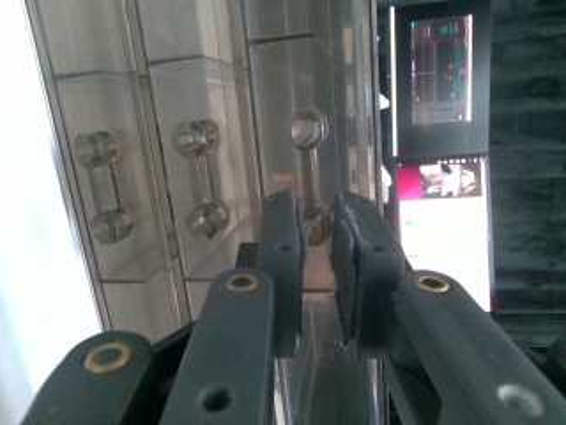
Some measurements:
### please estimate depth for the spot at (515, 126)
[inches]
69.6 in

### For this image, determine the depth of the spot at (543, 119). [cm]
174.0 cm

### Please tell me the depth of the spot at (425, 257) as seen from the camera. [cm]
159.6 cm

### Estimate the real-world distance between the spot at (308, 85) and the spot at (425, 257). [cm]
163.2 cm

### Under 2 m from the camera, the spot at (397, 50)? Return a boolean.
true

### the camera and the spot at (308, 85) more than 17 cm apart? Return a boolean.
false

